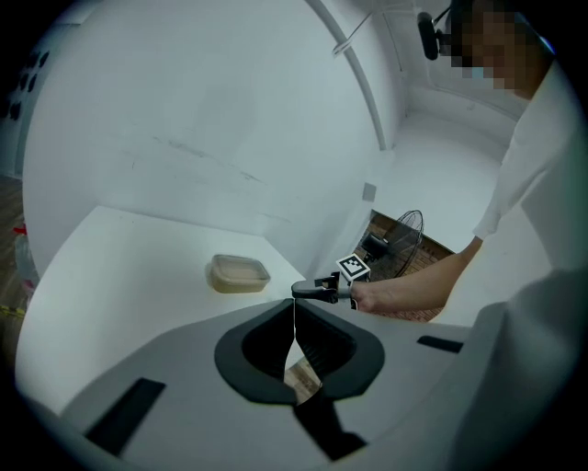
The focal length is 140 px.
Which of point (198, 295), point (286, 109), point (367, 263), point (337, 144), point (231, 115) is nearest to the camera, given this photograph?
point (198, 295)

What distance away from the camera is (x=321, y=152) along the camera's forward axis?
2.625 feet

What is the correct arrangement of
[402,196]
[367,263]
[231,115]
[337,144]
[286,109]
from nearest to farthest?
[231,115], [286,109], [337,144], [367,263], [402,196]

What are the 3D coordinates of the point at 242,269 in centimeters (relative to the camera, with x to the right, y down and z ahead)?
(-14.6, 9.7, 36.9)

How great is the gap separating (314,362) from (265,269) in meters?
0.361

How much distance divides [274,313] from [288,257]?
1.034 meters

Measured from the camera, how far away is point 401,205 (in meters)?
1.260

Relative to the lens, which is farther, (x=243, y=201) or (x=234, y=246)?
(x=243, y=201)

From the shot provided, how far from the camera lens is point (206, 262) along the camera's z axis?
1.259 ft

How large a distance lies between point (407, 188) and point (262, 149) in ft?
5.043

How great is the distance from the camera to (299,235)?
106.8 centimetres

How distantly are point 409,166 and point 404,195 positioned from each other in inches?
14.49

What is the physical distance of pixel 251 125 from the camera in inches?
19.11

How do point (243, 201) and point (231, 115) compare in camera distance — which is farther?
point (243, 201)

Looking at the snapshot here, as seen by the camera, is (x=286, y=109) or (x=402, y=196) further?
(x=402, y=196)

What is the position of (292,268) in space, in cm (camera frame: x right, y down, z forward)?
(-0.8, 15.9, 64.1)

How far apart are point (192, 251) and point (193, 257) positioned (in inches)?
1.20

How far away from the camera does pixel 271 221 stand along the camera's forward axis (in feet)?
2.689

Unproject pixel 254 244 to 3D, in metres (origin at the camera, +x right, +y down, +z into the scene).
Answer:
(-0.196, 0.049, 0.674)

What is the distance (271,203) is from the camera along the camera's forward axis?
0.759m

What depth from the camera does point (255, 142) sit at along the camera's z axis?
1.763 ft

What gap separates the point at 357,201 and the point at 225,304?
61.79 inches

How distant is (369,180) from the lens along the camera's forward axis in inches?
56.32
